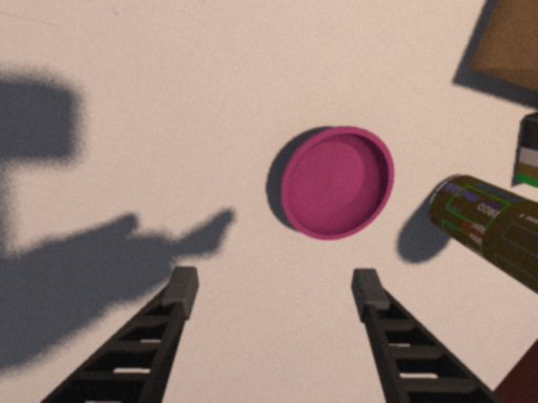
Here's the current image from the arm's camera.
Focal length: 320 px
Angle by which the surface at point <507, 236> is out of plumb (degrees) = 0
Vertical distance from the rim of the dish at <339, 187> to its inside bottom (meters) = 0.019
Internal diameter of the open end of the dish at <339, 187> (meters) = 0.078
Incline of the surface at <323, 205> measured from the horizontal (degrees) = 0
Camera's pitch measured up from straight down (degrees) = 27
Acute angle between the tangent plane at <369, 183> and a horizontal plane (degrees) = 47
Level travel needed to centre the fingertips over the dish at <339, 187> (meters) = 0.072
